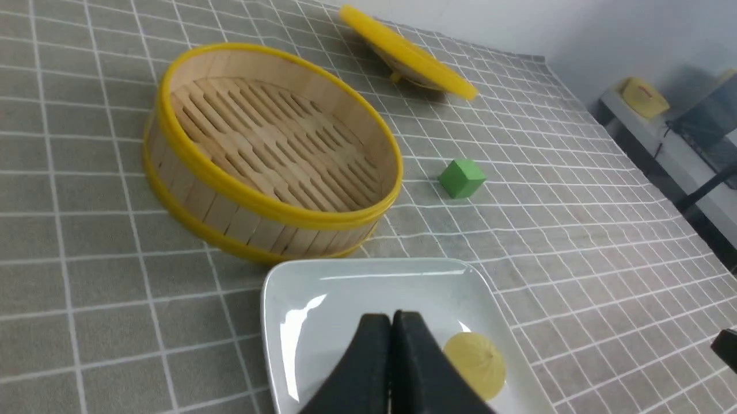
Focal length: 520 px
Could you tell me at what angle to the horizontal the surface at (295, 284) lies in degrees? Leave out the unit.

31

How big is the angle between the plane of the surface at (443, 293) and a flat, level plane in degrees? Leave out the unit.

21

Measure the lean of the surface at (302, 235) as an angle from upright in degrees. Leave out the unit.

2

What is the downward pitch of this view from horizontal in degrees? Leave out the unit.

38

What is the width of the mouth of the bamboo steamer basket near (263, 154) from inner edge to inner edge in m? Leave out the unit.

0.208

